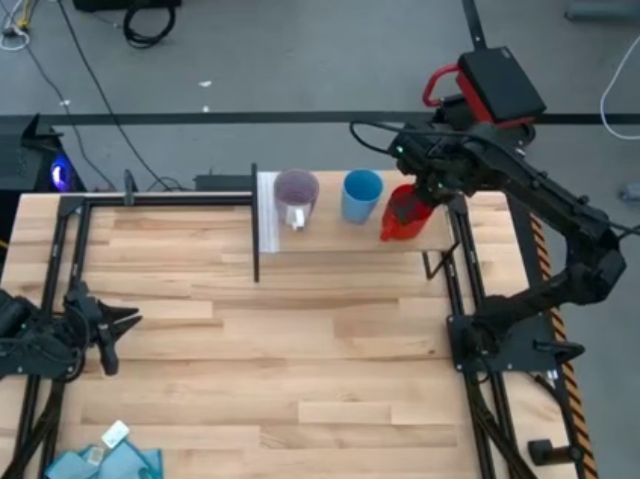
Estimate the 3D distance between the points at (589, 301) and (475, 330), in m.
0.256
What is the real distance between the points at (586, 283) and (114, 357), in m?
0.731
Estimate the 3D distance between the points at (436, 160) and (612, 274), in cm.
28.7
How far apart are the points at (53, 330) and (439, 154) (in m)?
0.687
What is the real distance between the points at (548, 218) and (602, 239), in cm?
10.3
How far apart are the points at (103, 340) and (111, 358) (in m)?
0.041
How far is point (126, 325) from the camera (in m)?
0.886
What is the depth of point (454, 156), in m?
0.682
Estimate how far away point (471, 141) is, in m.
0.669
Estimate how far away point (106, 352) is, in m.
0.825
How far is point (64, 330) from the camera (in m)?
0.830
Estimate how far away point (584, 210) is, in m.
0.645
